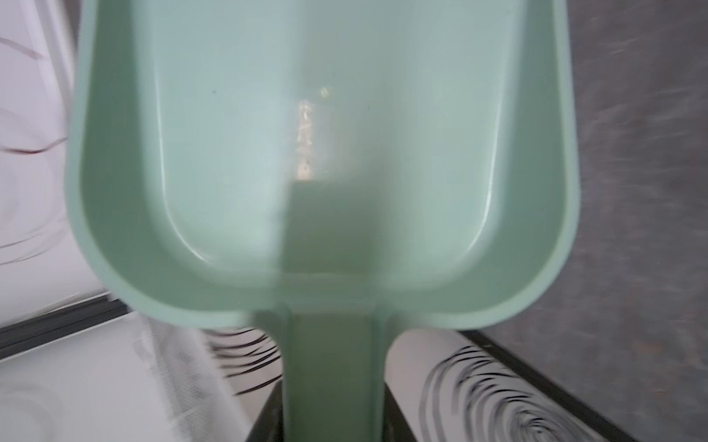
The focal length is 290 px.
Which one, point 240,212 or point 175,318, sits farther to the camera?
point 240,212

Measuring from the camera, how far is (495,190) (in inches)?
4.81

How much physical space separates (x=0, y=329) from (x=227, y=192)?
544 mm

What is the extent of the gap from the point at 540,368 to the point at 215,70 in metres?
0.495

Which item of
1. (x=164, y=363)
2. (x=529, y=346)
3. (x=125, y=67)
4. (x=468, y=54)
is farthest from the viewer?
(x=529, y=346)

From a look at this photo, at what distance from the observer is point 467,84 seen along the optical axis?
0.399ft

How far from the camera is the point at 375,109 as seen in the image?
12.0 cm

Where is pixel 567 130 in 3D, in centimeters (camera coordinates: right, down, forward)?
(6.5, -2.6, 9.5)

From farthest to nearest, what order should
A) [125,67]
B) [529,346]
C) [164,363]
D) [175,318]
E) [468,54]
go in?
[529,346] > [164,363] > [468,54] > [125,67] > [175,318]

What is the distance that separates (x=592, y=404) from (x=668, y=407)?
0.222 ft

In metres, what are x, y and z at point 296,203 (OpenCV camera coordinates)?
(-0.024, -0.006, 0.118)

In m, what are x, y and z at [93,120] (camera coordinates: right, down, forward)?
(-0.073, -0.026, 0.076)

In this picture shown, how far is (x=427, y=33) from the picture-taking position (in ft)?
0.394

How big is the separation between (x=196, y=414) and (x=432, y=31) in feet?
1.342

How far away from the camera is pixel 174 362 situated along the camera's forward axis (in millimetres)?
374

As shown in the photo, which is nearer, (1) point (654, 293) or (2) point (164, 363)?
(1) point (654, 293)

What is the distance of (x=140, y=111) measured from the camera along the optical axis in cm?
10.1

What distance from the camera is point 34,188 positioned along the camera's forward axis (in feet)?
1.173

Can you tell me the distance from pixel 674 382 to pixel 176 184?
1.583 feet

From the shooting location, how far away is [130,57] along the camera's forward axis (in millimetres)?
96

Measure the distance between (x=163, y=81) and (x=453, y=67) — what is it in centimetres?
11.3

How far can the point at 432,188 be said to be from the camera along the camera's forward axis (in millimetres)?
123

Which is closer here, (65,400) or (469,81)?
(469,81)
